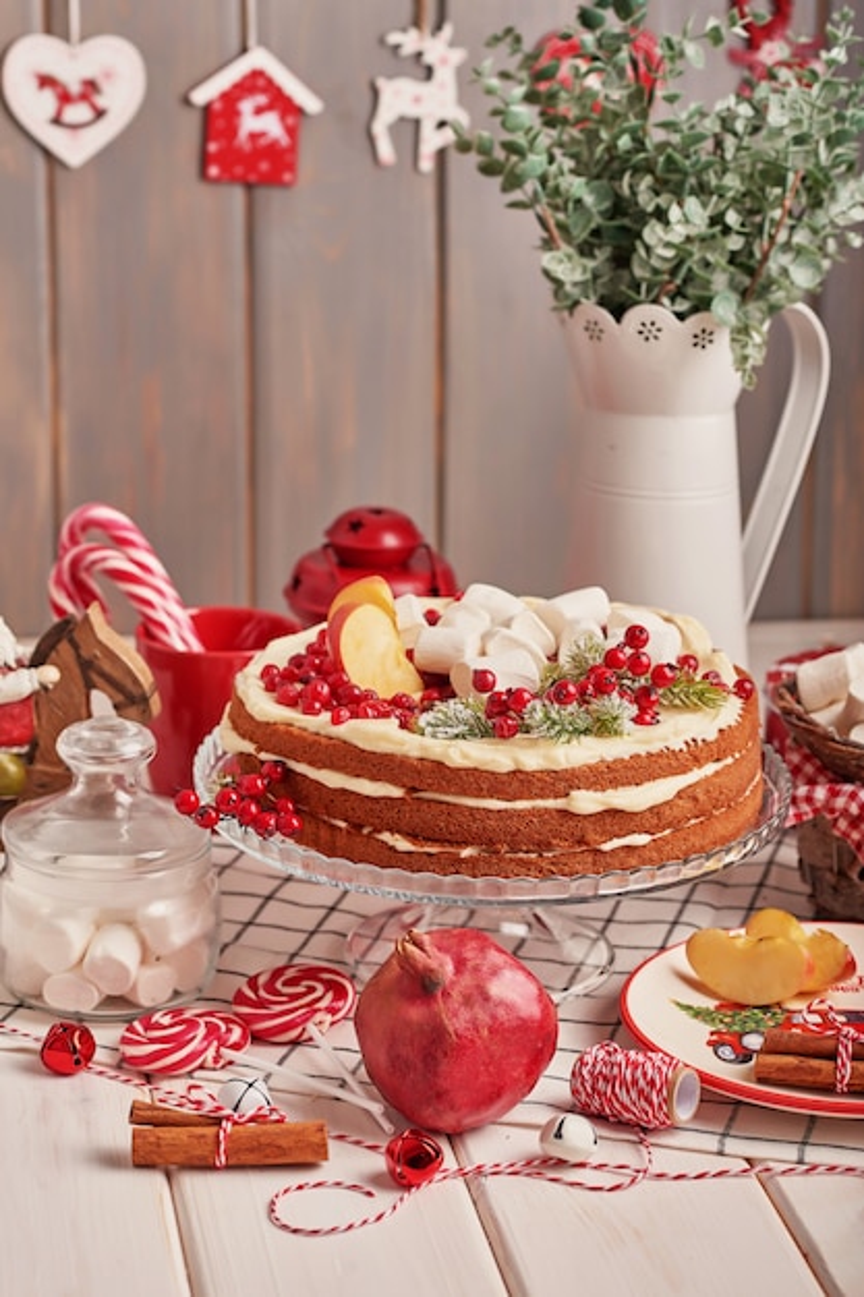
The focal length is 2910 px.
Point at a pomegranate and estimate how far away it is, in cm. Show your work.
Location: (454, 1028)
Endpoints: (415, 931), (485, 1121)
Size in the image = sqrt((485 - 415)^2 + (1121 - 931)^2) = 202 px
Physical size ≈ 8.3 cm
Depth = focal length * physical size / size in the image = 2910 * 8.3 / 202 = 119.6 cm
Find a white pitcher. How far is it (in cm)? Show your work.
Location: (680, 463)
Endpoints: (676, 318), (717, 645)
Size in the image = sqrt((717 - 676)^2 + (645 - 318)^2) = 330 px
Physical size ≈ 18.2 cm
Depth = focal length * physical size / size in the image = 2910 * 18.2 / 330 = 160.5 cm
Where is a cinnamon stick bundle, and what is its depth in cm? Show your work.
Location: (204, 1140)
Endpoints: (133, 1134), (326, 1146)
Size in the image = sqrt((326 - 133)^2 + (1146 - 1134)^2) = 193 px
Physical size ≈ 7.8 cm
Depth = focal length * physical size / size in the image = 2910 * 7.8 / 193 = 117.6 cm
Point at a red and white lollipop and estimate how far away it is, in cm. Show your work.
Location: (218, 1051)
Endpoints: (125, 1028), (382, 1105)
Size in the image = sqrt((382 - 125)^2 + (1105 - 1028)^2) = 268 px
Physical size ≈ 11.6 cm
Depth = focal length * physical size / size in the image = 2910 * 11.6 / 268 = 126.0 cm
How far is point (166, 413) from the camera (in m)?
1.968
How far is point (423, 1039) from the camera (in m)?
1.187
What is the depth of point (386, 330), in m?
1.981
